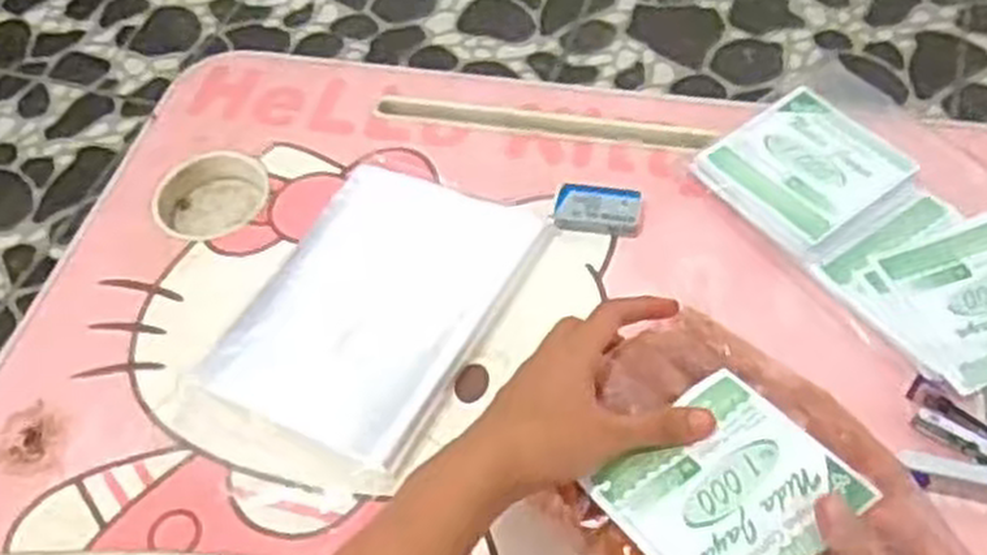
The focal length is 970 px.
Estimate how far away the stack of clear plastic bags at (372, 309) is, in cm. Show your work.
Edge pixels: (450, 188), (287, 444)
Real size ≈ 17.8 cm
Size in the image = √((450 − 287)² + (444 − 188)²) = 303 px
Depth = focal length × real size ÷ size in the image = 970 × 17.8 ÷ 303 = 57.0 cm
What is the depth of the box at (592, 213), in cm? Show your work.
Edge pixels: (554, 205), (642, 215)
Real size ≈ 5.4 cm
Size in the image = √((642 − 554)² + (215 − 205)²) = 89 px
Depth = focal length × real size ÷ size in the image = 970 × 5.4 ÷ 89 = 58.9 cm
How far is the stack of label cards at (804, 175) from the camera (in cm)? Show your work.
Edge pixels: (692, 164), (918, 169)
Real size ≈ 13.6 cm
Size in the image = √((918 − 692)² + (169 − 164)²) = 226 px
Depth = focal length × real size ÷ size in the image = 970 × 13.6 ÷ 226 = 58.4 cm
